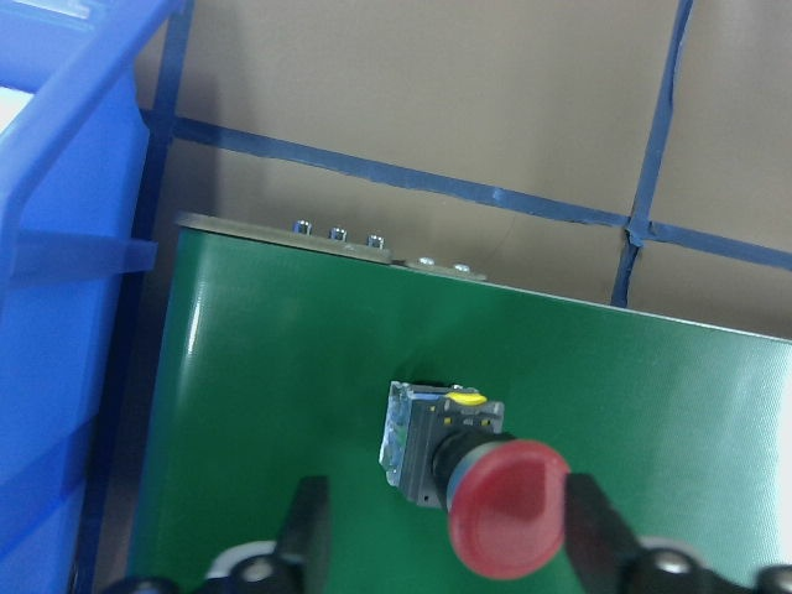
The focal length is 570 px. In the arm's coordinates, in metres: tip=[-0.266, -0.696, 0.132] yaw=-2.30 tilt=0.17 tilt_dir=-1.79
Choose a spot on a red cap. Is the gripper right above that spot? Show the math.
Red cap: pixel (507, 506)
Spot straight below the gripper: (431, 481)
Error right in the image ≈ 0.020 m
Error up in the image ≈ -0.003 m
Image right, in the arm's axes = (cos(yaw), sin(yaw)) = (cos(-2.30), sin(-2.30)) = (-0.666, -0.746)
Image up, in the arm's axes = (-sin(yaw), cos(yaw)) = (0.746, -0.666)
Move = error right × image right + error up × image up = 0.020 × (-0.666, -0.746) + (-0.003) × (0.746, -0.666) = (-0.016, -0.013) m
Target = tip + move = (-0.266, -0.696) + (-0.016, -0.013) = (-0.282, -0.709) m
Distance to move = √((-0.016)² + (-0.013)²) = 0.021 m
Lined up (within 0.02 m)? 0.021 ≥ 0.02, so no
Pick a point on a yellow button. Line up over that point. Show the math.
Yellow button: pixel (463, 399)
Spot straight below the gripper: (431, 481)
Error right in the image ≈ 0.015 m
Error up in the image ≈ 0.022 m
Image right, in the arm's axes = (cos(yaw), sin(yaw)) = (cos(-2.30), sin(-2.30)) = (-0.666, -0.746)
Image up, in the arm's axes = (-sin(yaw), cos(yaw)) = (0.746, -0.666)
Move = error right × image right + error up × image up = 0.015 × (-0.666, -0.746) + 0.022 × (0.746, -0.666) = (0.006, -0.026) m
Target = tip + move = (-0.266, -0.696) + (0.006, -0.026) = (-0.260, -0.722) m
Distance to move = √(0.006² + (-0.026)²) = 0.027 m
Lined up already (within 0.02 m)? 0.027 ≥ 0.02, so no
